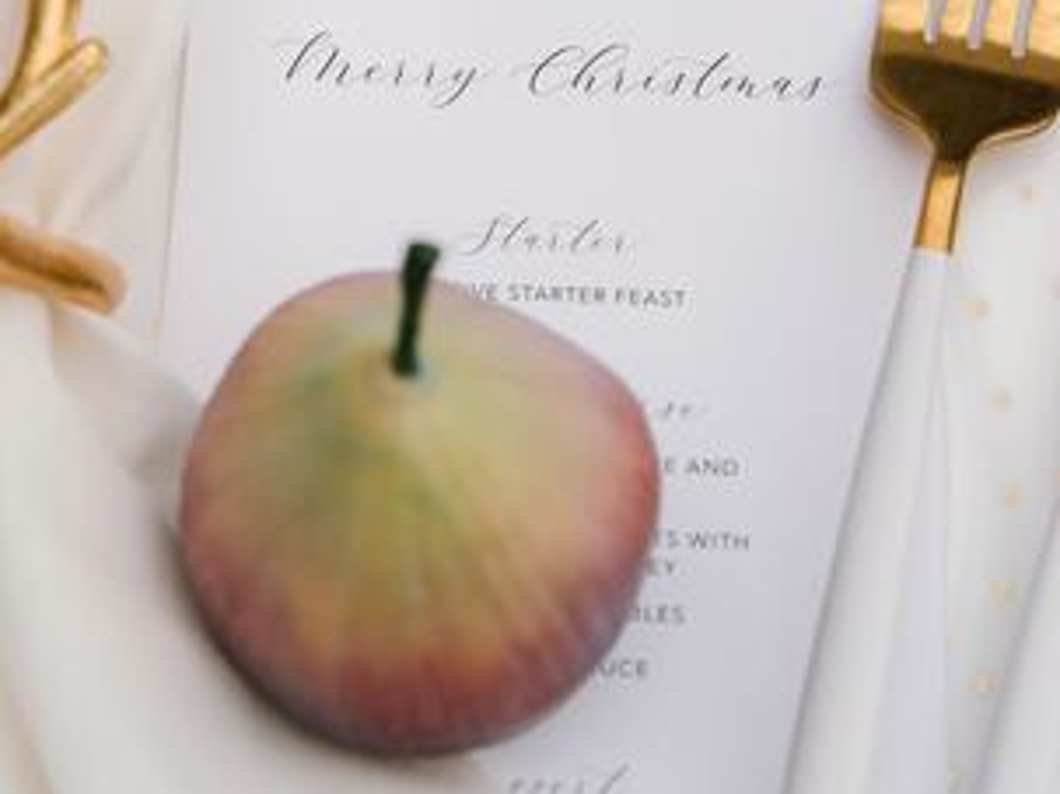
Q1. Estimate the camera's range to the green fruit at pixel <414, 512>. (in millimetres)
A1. It's 339 millimeters away.

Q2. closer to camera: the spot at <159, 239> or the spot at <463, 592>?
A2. Closer: the spot at <463, 592>

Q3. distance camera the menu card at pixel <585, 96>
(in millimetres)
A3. Approximately 410 millimeters.

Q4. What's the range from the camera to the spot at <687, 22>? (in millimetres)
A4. Around 413 millimeters.

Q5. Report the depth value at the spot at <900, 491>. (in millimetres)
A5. It's roughly 378 millimeters from the lens.

